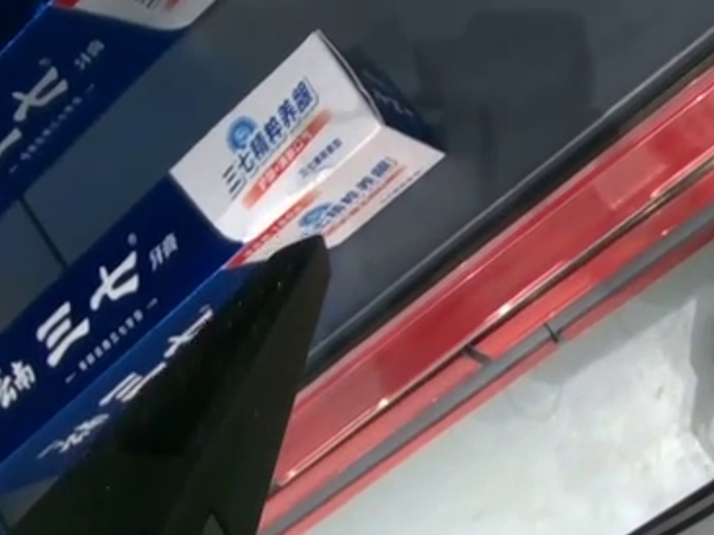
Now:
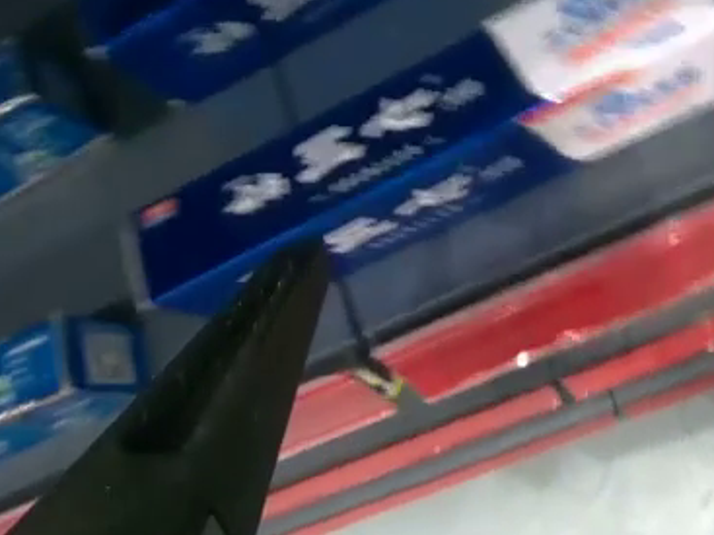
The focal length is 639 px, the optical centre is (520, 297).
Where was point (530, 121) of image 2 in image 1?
[238, 261]
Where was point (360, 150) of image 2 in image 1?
[87, 326]
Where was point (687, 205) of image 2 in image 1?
[441, 267]
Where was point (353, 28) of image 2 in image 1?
[81, 150]
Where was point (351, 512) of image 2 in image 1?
[336, 497]
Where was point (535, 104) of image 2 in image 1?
[233, 248]
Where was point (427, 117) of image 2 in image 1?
[135, 282]
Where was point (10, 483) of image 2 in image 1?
out of view
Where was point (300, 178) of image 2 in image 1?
[49, 361]
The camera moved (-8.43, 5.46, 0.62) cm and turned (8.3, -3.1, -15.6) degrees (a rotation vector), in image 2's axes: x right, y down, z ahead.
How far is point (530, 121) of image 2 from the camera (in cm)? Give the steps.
Match in image 1: (238, 261)
Lens distortion: small
With the camera's turn undone = (238, 261) rotated by (-8.3, 3.1, 15.6) degrees = (287, 284)
Parallax in x = 287 − 530 = -243 px
Pixels from centre = 287 − 520 = -233 px
Depth = (focal length × move right − pixels from centre × move ahead) / parallax = (639 × (-8.43) − (-233) × 0.62) / (-243) = (-5386.77 − (-144.46)) / (-243) = -5242.31 / (-243) = 21.6 cm
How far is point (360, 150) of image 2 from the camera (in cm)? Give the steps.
Match in image 1: (87, 326)
Lens distortion: small
With the camera's turn undone = (87, 326) rotated by (-8.3, 3.1, 15.6) degrees = (129, 306)
Parallax in x = 129 − 360 = -231 px
Pixels from centre = 129 − 520 = -391 px
Depth = (focal length × move right − pixels from centre × move ahead) / parallax = (639 × (-8.43) − (-391) × 0.62) / (-231) = (-5386.77 − (-242.42)) / (-231) = -5144.35 / (-231) = 22.3 cm
